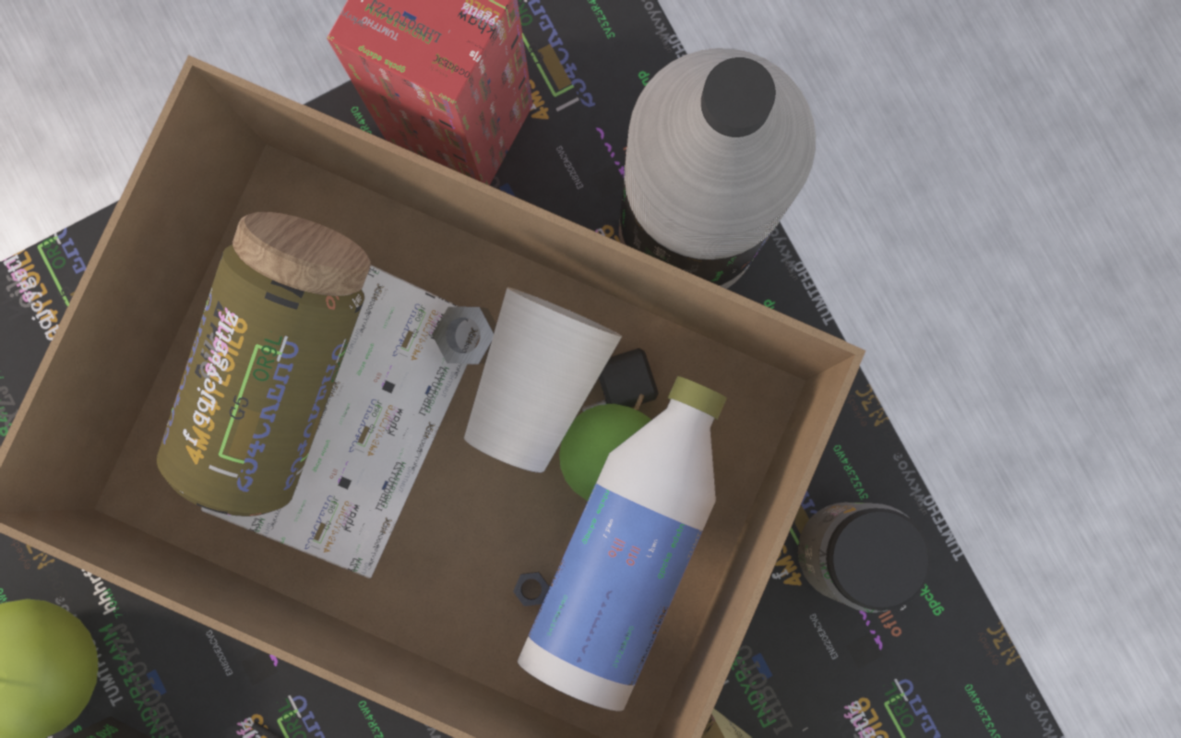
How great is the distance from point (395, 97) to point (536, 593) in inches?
12.42

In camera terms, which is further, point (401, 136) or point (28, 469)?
point (401, 136)

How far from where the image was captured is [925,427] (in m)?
1.71

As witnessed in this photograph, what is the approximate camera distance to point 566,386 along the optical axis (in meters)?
0.77

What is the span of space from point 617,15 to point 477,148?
0.17 meters

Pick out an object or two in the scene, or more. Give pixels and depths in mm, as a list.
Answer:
- plug (626, 380): 871 mm
- nut (448, 334): 808 mm

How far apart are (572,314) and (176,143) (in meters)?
0.24

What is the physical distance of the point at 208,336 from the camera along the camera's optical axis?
27.74 inches

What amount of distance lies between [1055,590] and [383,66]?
126.2 cm

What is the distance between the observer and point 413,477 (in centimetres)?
82.0

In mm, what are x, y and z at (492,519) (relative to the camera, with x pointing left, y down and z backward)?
(61, 93, -879)

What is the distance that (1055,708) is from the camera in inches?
66.22

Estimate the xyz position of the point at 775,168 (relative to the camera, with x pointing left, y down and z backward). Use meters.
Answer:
(-0.083, -0.090, -0.637)

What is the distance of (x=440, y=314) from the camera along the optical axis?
0.82 metres

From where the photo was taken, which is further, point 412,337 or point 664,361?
point 664,361

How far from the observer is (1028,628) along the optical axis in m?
1.69

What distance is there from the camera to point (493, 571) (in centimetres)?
87.6

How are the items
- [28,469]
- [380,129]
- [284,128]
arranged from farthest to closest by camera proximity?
[380,129]
[284,128]
[28,469]
